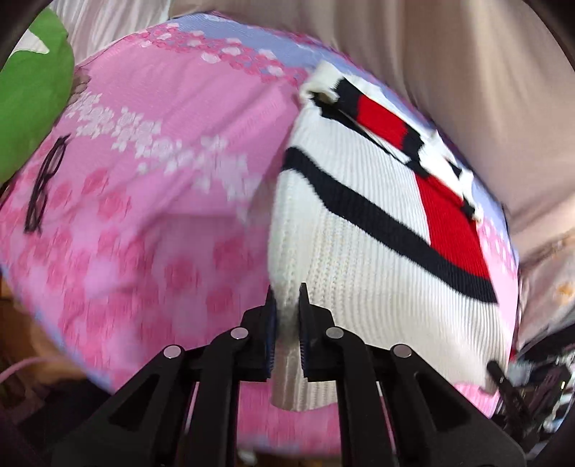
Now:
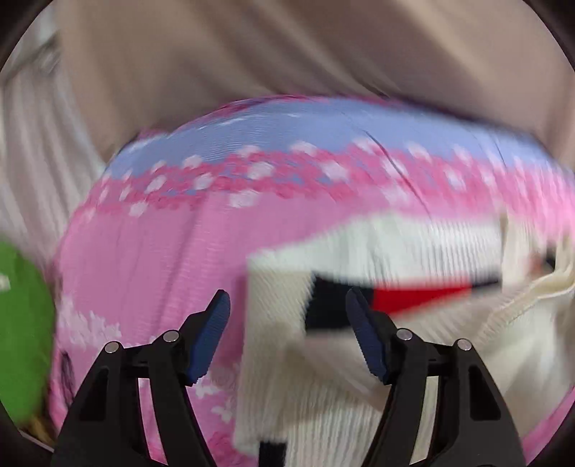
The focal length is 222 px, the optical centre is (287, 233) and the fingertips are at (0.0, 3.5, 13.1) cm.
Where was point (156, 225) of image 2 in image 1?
[227, 75]
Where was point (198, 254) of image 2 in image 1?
[264, 108]
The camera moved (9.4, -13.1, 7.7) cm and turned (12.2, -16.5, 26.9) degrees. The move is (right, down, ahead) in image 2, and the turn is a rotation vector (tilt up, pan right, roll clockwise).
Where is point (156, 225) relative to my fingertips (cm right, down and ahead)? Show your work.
Same point in image 1: (227, 75)
Lens distortion: too large to triangulate
Depth ≈ 28.8 cm
Right of the camera ≈ -19.4 cm
Down from the camera ≈ -1.3 cm
From the fingertips = (right, down, depth) - fingertips = (-19.4, -1.3, 28.8) - (0.0, 3.5, 13.1) = (-19.4, -4.8, 15.7) cm
Is that point where the fingertips would close? no
